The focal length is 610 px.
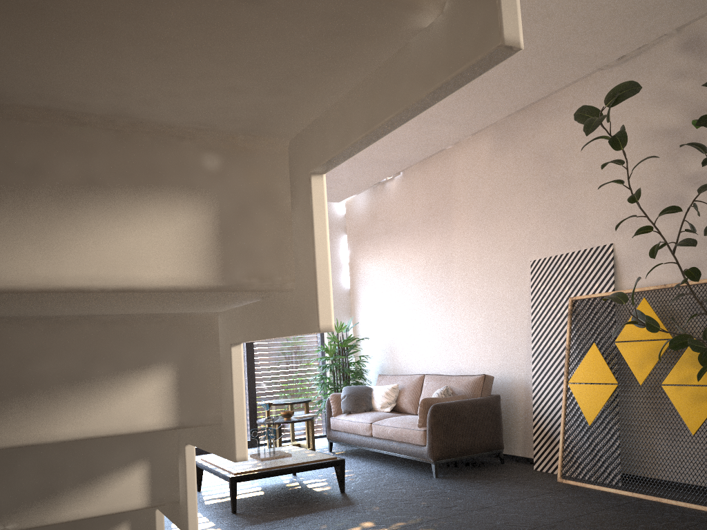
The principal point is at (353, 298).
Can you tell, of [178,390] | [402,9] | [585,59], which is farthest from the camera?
[585,59]

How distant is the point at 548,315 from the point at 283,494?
9.75 feet

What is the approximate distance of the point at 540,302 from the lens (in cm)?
592

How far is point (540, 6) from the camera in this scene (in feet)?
13.3

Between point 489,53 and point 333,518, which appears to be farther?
point 333,518

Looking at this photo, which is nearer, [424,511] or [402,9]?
[402,9]

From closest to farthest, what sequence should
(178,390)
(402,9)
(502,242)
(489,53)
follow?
(489,53) < (402,9) < (178,390) < (502,242)

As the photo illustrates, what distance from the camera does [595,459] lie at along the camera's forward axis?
502 centimetres

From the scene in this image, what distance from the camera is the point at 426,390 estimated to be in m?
6.88

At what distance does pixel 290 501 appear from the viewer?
5.18 metres

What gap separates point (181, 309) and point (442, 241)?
665cm

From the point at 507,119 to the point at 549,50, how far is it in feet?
5.62

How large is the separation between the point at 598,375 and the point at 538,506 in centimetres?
130

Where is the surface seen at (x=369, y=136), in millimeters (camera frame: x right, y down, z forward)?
(15, -146, 554)

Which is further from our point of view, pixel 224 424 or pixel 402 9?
pixel 224 424

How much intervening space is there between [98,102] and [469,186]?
6606mm

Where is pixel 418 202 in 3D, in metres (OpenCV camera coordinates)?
(0.82, -1.22, 7.76)

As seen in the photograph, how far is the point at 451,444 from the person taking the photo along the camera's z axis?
5.81 metres

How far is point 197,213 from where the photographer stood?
64 centimetres

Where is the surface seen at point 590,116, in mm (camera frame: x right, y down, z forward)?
(1647, -1267, 4246)

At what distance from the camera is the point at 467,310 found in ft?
22.8

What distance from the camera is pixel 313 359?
29.9 ft

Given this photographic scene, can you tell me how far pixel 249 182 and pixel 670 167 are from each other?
196 inches
